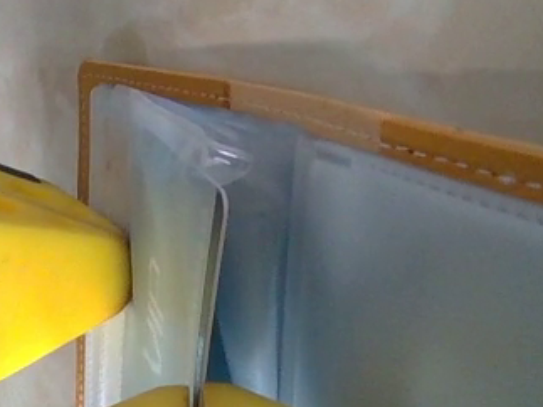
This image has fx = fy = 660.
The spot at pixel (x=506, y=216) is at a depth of 7.7 cm.
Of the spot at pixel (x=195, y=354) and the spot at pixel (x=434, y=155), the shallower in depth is the spot at pixel (x=434, y=155).
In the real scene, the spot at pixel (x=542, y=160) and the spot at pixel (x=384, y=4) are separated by 3.0 cm, point to point.
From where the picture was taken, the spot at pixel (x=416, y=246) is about 8.7 cm away.
